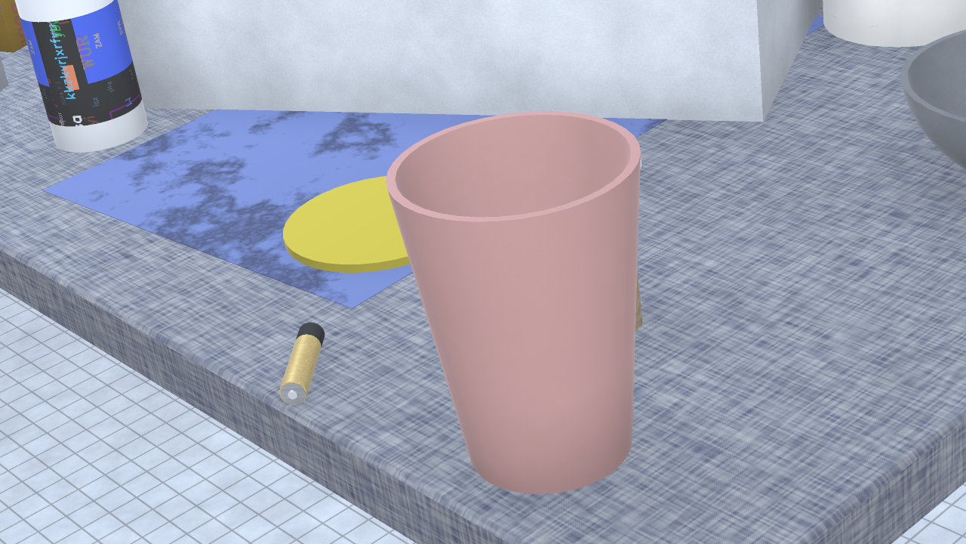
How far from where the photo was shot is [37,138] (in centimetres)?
87.6

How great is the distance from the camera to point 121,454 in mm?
2089

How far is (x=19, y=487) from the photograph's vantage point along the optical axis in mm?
2052

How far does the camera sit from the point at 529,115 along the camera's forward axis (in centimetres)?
53.5

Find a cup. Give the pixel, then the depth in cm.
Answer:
(529, 288), 48.1 cm

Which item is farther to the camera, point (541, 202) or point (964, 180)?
point (964, 180)

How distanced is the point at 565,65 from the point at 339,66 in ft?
0.410

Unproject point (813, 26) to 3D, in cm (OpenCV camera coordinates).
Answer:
(17.9, -13.3, 86.9)

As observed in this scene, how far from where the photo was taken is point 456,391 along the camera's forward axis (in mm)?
523

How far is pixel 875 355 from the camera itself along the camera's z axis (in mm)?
575

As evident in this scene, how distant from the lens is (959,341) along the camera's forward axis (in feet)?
1.891

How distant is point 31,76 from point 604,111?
0.378 metres

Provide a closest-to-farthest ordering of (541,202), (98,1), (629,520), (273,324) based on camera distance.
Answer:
(629,520), (541,202), (273,324), (98,1)

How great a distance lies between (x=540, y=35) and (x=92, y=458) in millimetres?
1455

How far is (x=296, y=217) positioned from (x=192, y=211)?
62mm

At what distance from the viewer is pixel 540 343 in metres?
0.493

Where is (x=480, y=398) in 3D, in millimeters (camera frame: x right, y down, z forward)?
(-1, 41, 513)

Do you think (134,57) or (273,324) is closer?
(273,324)
